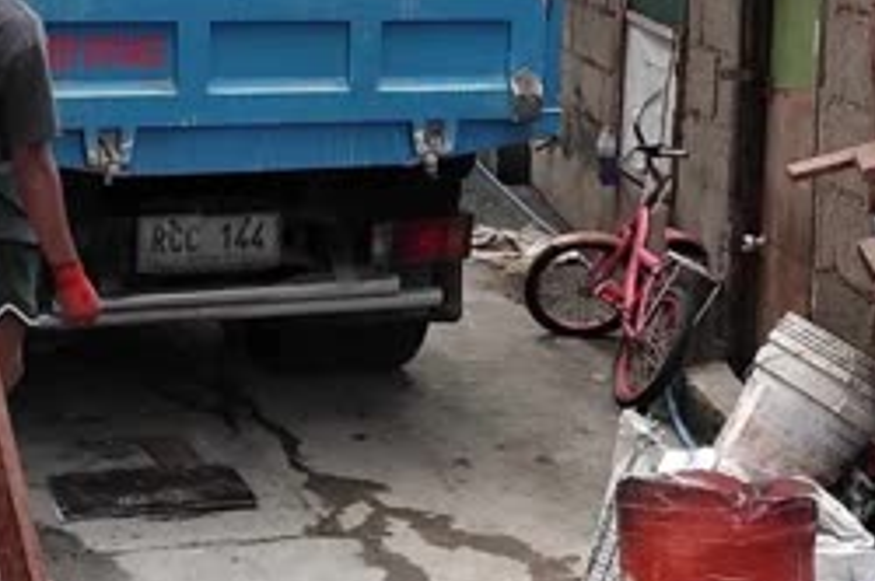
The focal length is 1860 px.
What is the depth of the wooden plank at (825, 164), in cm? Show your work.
Opposite edges: (786, 173), (856, 156)
Physical span ≈ 22.9 cm
Span in pixels = √((856 − 786)² + (173 − 156)²) = 72 px
Distance = focal length × physical span ÷ span in pixels = 1860 × 22.9 ÷ 72 = 591.6 cm
